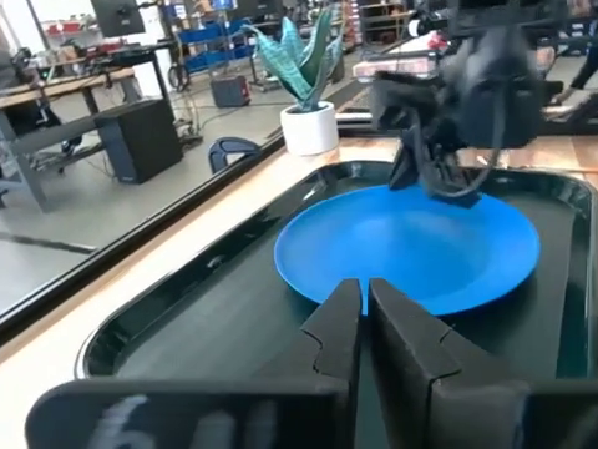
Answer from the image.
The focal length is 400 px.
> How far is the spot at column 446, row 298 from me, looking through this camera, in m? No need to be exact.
0.31m
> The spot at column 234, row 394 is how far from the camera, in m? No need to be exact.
0.04m
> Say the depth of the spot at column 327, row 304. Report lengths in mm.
87mm
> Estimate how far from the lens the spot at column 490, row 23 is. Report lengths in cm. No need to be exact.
30cm
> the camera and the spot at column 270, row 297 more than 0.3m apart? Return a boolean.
true
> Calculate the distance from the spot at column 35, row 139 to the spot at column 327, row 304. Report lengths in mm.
3779mm
